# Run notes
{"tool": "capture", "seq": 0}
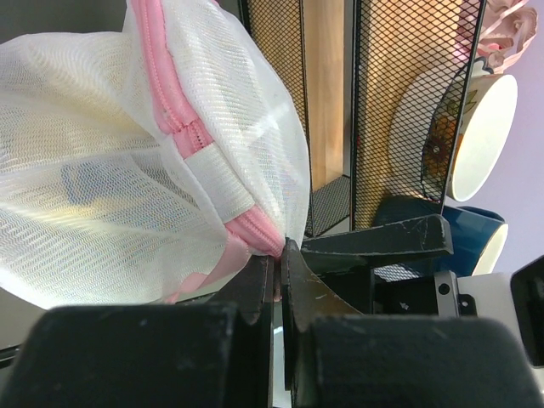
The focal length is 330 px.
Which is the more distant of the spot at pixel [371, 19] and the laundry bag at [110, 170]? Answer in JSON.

{"answer": "spot at pixel [371, 19]"}

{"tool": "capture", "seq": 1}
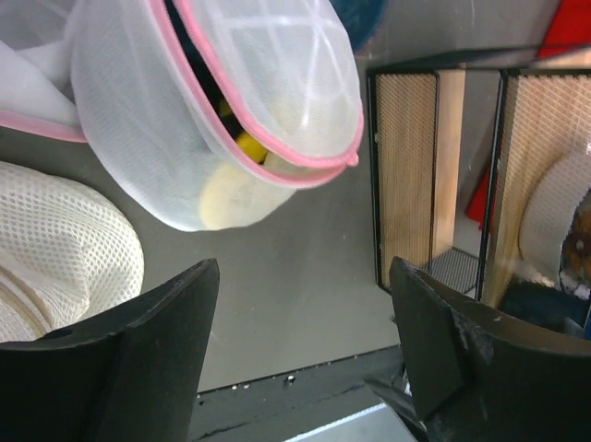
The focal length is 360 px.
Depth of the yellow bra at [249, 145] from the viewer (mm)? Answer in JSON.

{"answer_mm": 203}

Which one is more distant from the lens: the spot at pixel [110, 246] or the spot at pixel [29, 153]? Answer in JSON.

{"answer": "spot at pixel [110, 246]"}

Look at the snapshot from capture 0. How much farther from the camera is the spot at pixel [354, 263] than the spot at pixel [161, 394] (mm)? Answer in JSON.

{"answer_mm": 162}

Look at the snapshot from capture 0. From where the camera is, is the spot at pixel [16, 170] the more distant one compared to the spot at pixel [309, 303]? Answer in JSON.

{"answer": true}

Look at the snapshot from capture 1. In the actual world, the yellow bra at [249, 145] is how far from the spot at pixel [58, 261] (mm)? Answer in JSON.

{"answer_mm": 175}

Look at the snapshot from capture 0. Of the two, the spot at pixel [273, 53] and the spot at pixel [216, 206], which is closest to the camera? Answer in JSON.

{"answer": "spot at pixel [216, 206]"}

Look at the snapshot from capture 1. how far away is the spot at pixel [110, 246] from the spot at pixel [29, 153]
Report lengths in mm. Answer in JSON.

{"answer_mm": 88}

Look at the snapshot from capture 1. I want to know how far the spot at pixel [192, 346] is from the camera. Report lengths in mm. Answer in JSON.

{"answer_mm": 117}

